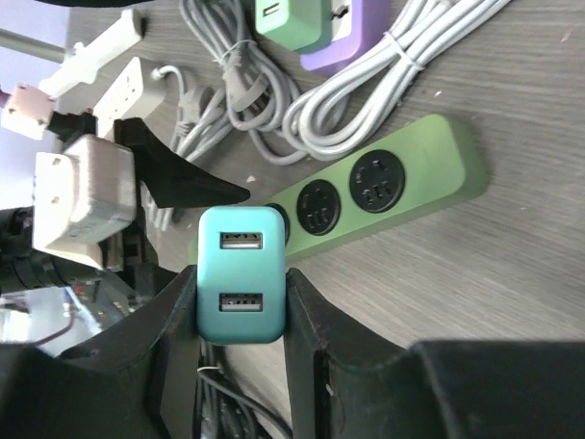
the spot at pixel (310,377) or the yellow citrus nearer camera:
not in the image
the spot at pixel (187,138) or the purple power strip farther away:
the spot at pixel (187,138)
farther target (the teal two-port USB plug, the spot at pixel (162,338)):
the teal two-port USB plug
